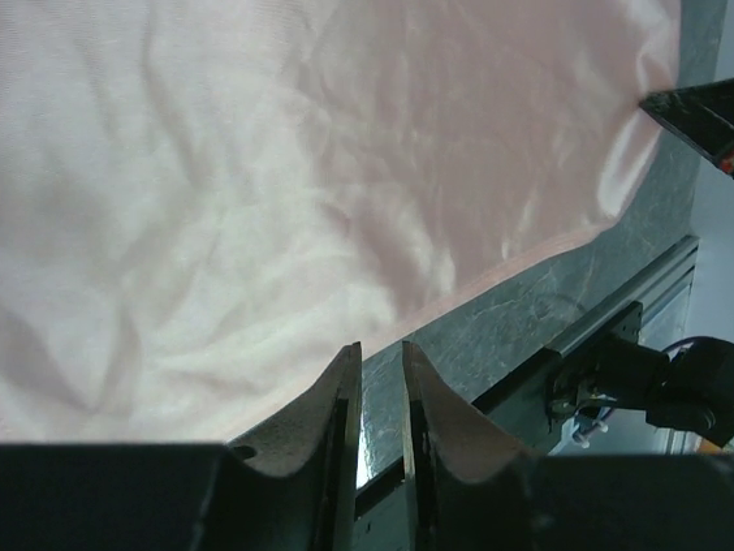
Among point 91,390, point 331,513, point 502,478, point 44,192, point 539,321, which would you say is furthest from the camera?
point 539,321

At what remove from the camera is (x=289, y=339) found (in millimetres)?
260

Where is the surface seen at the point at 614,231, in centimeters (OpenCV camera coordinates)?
(24.7, -4.4, 49.9)

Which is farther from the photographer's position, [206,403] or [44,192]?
[206,403]

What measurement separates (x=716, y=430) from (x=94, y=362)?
19.12 inches

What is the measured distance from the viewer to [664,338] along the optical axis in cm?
69.6

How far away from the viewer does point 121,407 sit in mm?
210

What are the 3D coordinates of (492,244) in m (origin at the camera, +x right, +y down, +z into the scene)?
(0.089, -0.022, 0.360)

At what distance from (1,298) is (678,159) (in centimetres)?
64.1

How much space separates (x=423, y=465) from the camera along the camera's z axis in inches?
2.87

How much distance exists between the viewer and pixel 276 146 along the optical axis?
0.754ft

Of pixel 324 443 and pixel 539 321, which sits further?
pixel 539 321

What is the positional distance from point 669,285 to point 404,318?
19.96 inches

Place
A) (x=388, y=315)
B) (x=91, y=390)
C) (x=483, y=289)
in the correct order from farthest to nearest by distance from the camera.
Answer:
(x=483, y=289) > (x=388, y=315) > (x=91, y=390)

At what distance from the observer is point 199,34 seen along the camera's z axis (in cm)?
19.7

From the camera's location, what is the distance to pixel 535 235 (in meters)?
0.397

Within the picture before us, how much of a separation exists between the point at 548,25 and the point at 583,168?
0.128m

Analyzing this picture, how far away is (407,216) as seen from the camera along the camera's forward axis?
29.6cm

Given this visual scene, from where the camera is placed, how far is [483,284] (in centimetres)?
36.4

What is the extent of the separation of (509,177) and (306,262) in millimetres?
174

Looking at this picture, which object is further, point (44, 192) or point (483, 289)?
point (483, 289)

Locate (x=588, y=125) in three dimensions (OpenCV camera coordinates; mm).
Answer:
(182, -123, 413)

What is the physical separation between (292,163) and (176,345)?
96 mm
